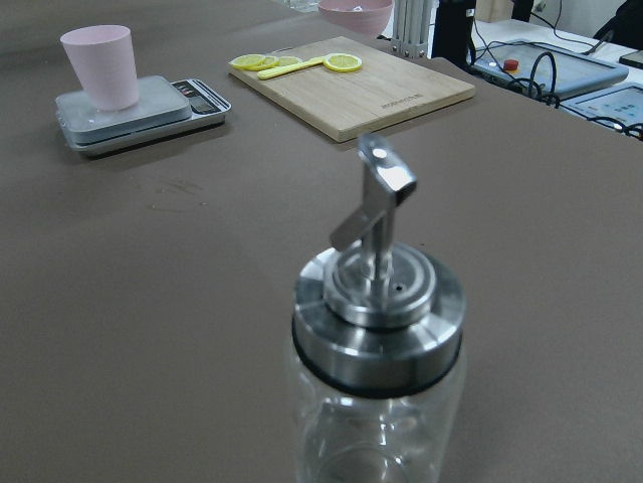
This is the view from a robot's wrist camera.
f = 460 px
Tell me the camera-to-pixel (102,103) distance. 55.9 cm.
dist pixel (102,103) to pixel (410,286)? 52.3 cm.
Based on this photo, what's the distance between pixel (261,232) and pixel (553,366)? 26.2 cm.
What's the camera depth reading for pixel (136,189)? 50.1 cm.
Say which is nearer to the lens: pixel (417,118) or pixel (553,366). Pixel (553,366).
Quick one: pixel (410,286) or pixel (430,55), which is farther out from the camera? Pixel (430,55).
